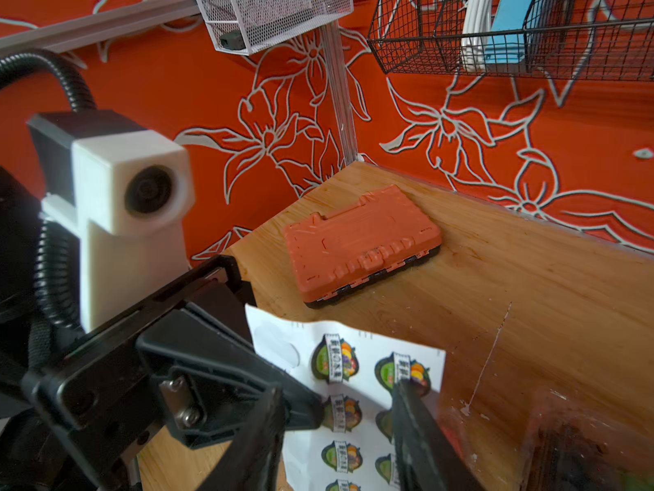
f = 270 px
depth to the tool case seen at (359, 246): 493 mm.
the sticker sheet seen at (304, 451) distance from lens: 123 mm.
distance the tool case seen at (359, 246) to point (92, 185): 414 mm.
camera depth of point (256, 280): 580 mm.
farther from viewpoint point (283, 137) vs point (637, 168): Point (283, 137).
